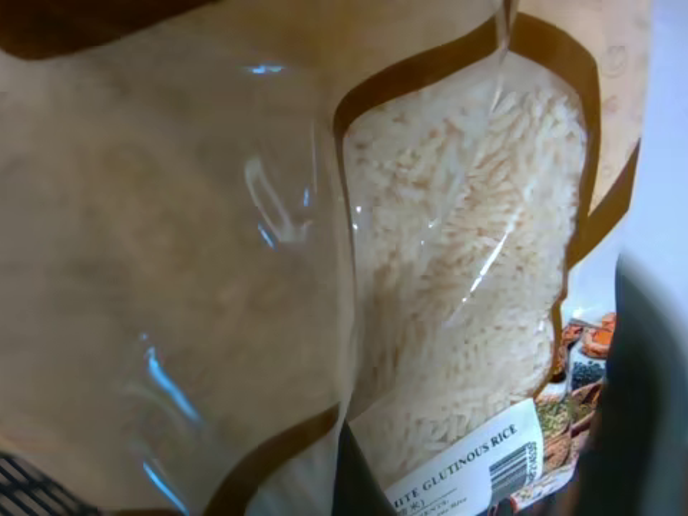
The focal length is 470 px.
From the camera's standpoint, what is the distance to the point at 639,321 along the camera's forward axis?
0.883 ft

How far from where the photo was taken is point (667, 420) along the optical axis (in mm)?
237

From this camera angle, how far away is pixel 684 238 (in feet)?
1.08

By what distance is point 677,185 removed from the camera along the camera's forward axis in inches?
12.11

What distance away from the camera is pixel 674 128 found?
28.3 cm

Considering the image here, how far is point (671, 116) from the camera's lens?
279 mm

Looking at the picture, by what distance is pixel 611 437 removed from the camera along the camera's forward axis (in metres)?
0.25
